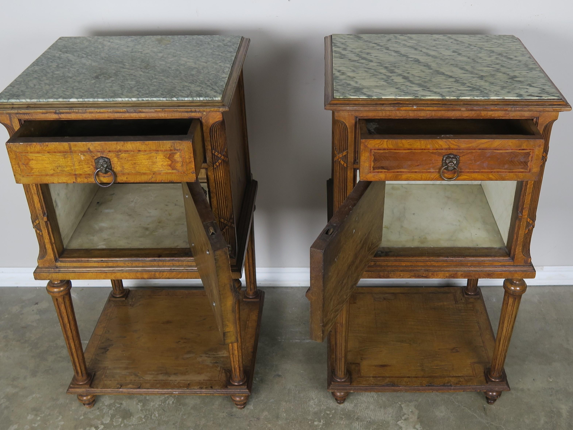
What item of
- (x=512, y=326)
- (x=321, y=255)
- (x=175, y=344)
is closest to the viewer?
(x=321, y=255)

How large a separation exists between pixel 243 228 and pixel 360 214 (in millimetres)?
510

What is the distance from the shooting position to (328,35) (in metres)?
1.88

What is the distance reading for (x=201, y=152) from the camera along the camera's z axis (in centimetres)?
146

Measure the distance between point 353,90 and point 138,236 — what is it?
78 centimetres

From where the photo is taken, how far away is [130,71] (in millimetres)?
1566

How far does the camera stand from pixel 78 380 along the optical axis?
6.34ft

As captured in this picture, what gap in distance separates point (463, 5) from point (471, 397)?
4.23 ft

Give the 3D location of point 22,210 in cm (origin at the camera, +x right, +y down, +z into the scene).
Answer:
(-107, -2, 233)

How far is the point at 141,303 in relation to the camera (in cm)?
235

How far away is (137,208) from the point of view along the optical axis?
1.88 meters

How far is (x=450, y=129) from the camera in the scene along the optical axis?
1564 millimetres

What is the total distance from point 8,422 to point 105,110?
1162 mm

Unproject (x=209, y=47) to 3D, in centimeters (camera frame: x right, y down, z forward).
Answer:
(-23, -50, 173)

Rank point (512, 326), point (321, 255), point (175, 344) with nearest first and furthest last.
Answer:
point (321, 255) < point (512, 326) < point (175, 344)

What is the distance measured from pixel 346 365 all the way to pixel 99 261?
0.86 m

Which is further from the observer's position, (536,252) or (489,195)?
(536,252)

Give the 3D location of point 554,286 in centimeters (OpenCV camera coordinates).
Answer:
(112, 30, 245)

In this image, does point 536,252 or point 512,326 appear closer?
point 512,326

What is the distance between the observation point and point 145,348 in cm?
211

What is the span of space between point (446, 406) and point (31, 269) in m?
1.76

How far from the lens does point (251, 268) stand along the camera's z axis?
223cm
